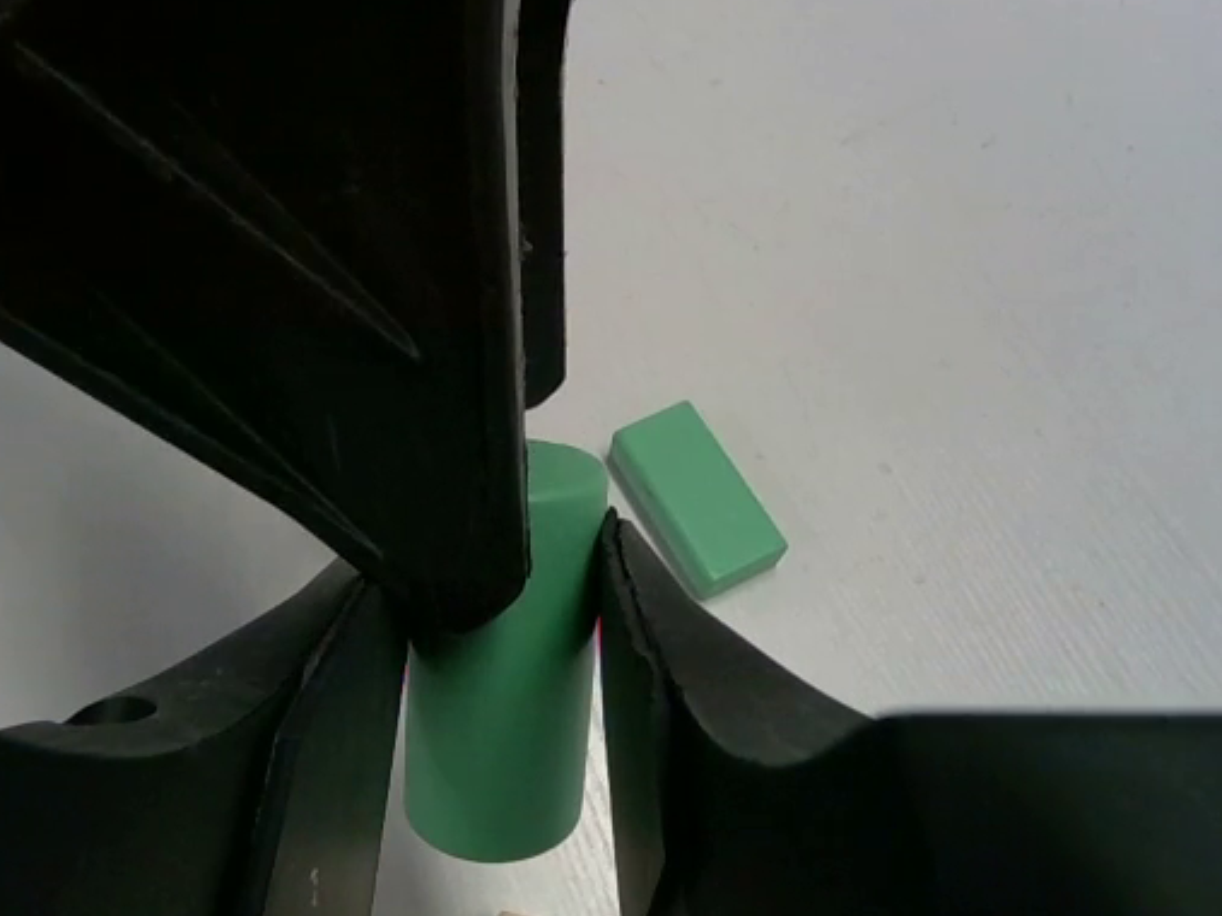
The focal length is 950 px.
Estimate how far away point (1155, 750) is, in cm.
3.3
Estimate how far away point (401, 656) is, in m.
0.128
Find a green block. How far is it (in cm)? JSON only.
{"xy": [671, 461], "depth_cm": 30.2}
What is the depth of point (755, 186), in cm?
38.9
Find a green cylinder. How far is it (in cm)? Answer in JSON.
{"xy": [500, 700], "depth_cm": 13.5}
